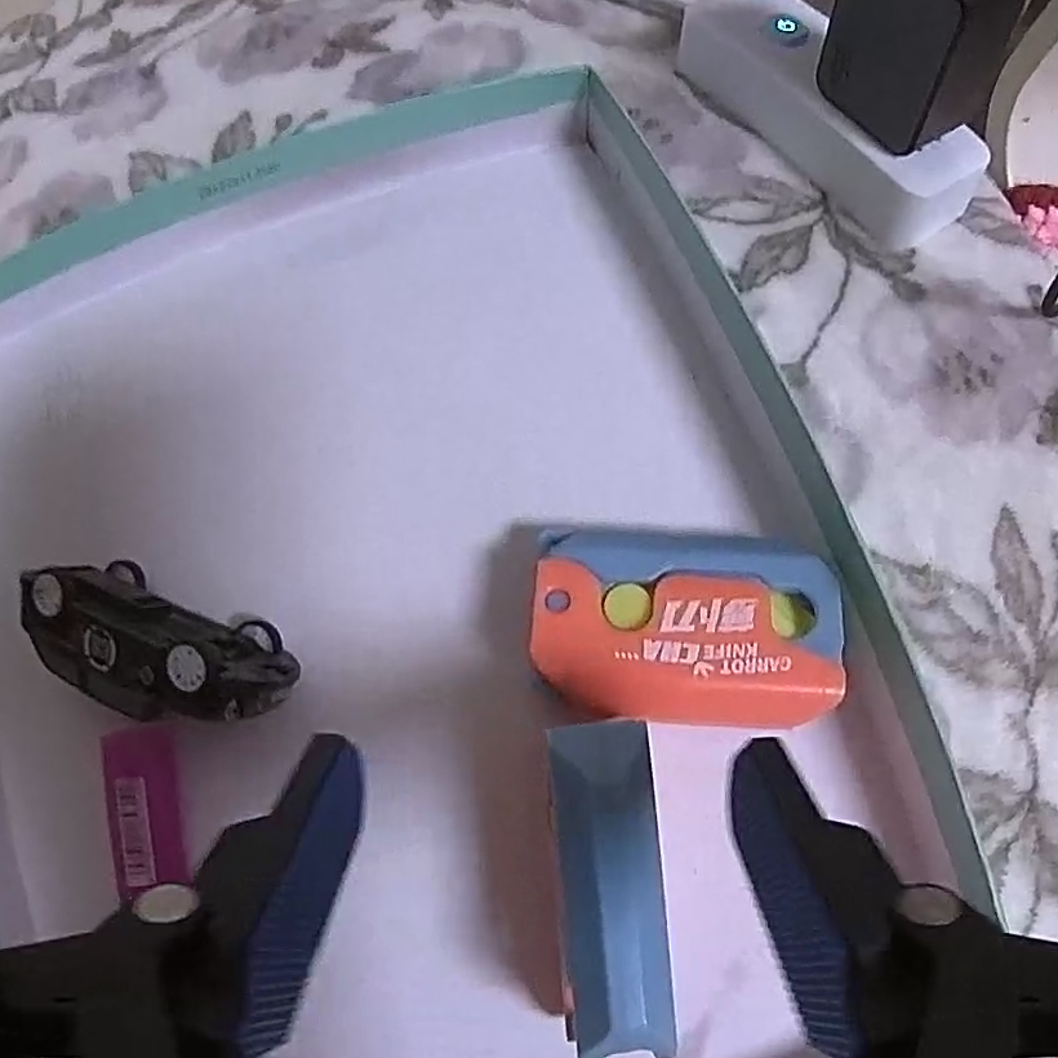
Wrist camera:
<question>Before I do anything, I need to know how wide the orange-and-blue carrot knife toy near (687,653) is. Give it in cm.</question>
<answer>4.3</answer>
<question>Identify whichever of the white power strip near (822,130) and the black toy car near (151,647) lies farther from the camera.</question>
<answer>white power strip</answer>
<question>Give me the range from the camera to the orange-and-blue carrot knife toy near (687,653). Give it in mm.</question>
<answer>164</answer>
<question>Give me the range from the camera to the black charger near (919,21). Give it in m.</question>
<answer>0.161</answer>
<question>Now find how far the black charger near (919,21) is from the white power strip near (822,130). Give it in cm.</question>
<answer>6.0</answer>
